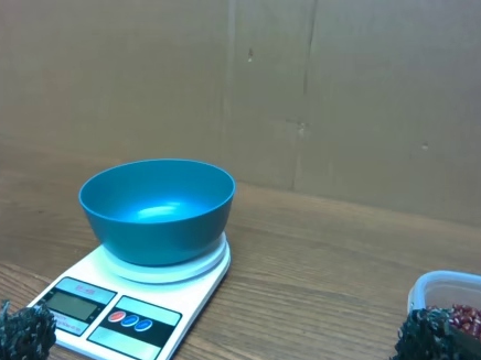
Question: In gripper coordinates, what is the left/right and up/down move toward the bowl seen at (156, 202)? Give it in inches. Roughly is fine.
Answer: The sideways and vertical offset from the gripper's axis to the bowl seen at (156, 202) is 4 inches to the left and 5 inches down.

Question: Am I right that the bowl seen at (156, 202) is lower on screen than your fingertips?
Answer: No.

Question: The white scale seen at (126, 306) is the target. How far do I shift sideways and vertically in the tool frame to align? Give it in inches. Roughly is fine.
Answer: Move 4 inches to the left and 7 inches down.

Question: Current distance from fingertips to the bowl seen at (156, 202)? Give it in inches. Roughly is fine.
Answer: It's 16 inches.

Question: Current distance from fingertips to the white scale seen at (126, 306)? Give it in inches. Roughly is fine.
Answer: It's 11 inches.

